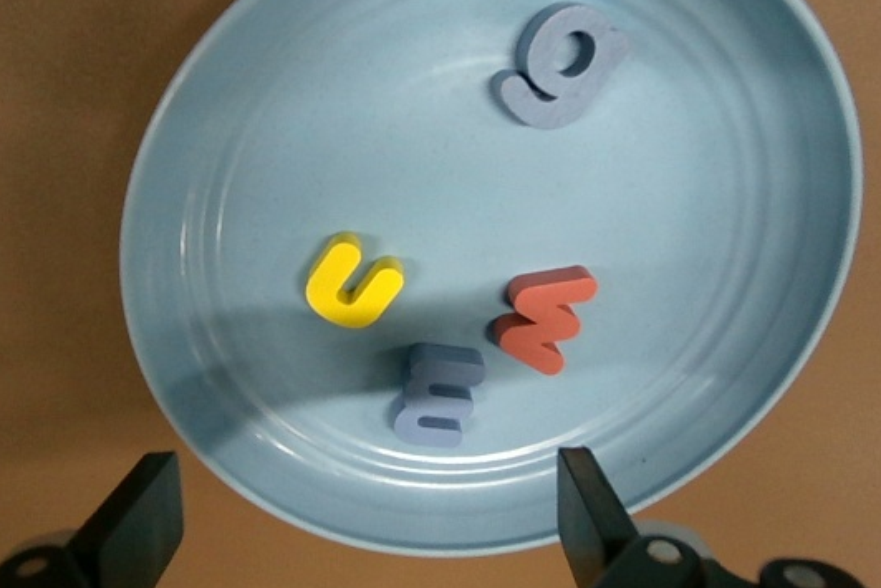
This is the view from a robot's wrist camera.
**In which direction and by how much should the end effector translate sideways to align with the blue plate near (741,255)?**
Right 11.2 cm.

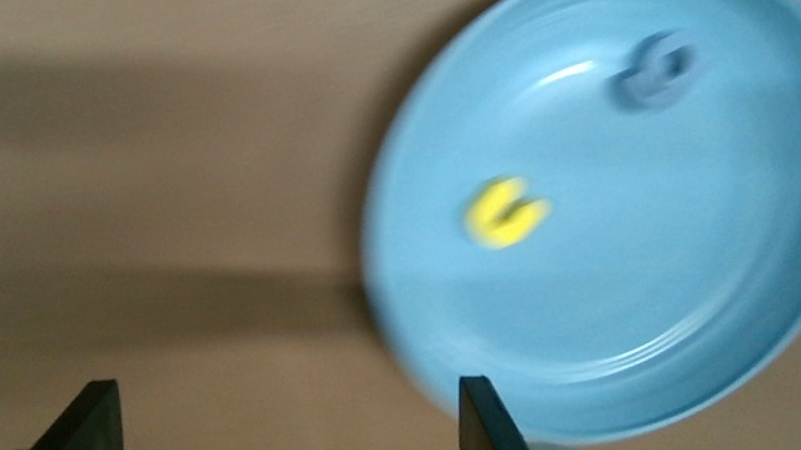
**In which direction and by how much should the end effector translate sideways to align with the small yellow letter near (504,214)?**
Right 8.2 cm.

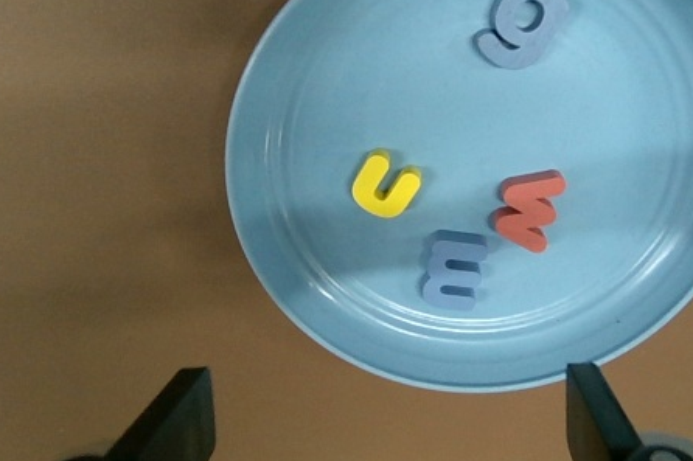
**In which direction and by how much should the end effector translate sideways to align with the red letter near (529,208)?**
Right 5.1 cm.

